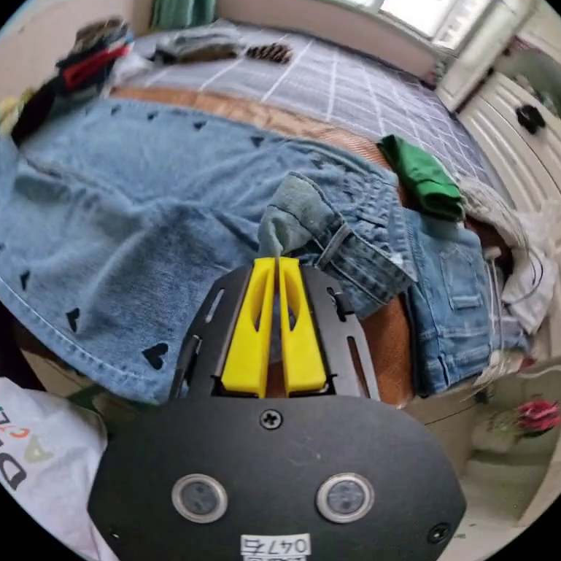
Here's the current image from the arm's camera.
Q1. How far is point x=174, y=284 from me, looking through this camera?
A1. ~30.0 cm

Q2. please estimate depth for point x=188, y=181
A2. ~38.1 cm

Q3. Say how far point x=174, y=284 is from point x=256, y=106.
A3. ~63.1 cm

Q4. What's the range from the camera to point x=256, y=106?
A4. ~52.9 cm

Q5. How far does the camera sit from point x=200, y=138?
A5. ~43.0 cm

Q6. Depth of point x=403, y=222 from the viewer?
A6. ~43.3 cm

